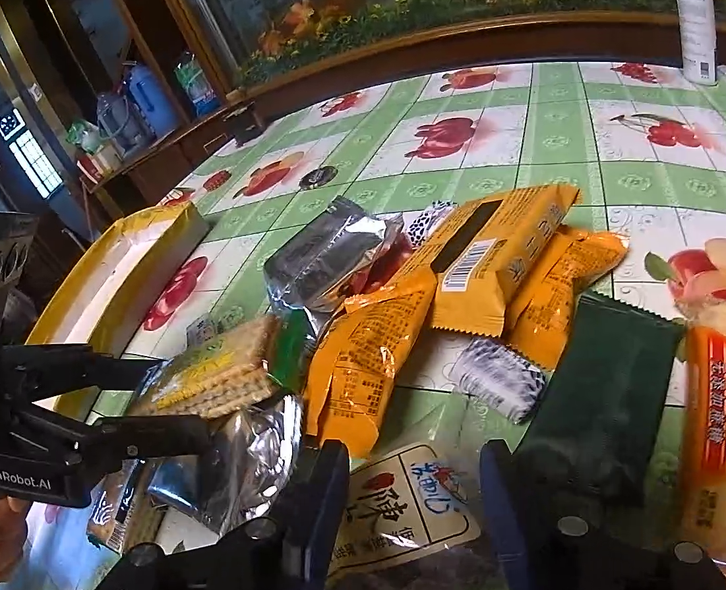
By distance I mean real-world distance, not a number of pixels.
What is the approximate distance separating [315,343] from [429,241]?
79mm

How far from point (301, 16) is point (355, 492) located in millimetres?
1406

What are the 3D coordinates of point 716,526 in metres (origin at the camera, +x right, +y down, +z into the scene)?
(0.103, 0.065, 0.070)

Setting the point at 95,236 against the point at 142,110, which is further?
the point at 95,236

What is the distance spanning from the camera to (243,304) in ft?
0.908

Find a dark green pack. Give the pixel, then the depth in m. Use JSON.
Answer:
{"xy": [604, 393], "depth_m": 0.127}

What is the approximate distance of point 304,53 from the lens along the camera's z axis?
3.954ft

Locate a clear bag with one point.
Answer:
(405, 519)

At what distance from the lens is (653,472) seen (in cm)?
10.5

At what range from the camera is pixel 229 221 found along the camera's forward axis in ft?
1.315

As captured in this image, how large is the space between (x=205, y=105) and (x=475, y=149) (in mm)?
1469

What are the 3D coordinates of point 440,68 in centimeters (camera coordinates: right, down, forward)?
(20.9, -69.2, 107.4)

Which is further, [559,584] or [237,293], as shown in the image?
[237,293]

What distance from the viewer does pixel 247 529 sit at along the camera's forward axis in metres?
0.074

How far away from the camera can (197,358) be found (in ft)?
0.602

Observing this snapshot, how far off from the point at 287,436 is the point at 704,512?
0.150 m

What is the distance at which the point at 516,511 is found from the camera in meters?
0.074

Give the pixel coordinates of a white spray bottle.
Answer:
(695, 18)

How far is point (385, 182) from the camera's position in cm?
32.2

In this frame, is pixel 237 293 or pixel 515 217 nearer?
pixel 515 217

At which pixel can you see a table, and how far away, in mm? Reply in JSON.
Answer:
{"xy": [629, 111], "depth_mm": 288}

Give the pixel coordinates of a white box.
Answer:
(134,269)
